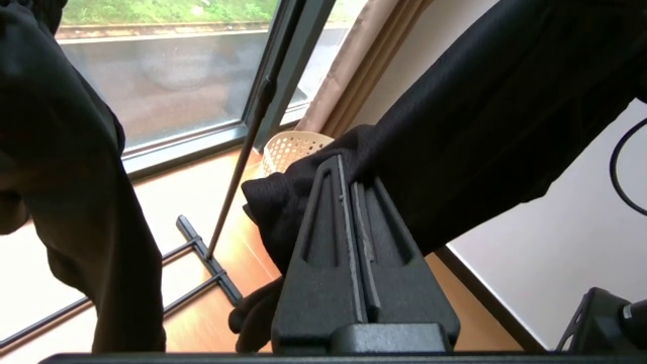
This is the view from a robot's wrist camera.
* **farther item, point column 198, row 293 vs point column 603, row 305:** point column 198, row 293
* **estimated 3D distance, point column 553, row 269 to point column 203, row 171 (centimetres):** 153
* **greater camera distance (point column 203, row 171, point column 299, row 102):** point column 299, row 102
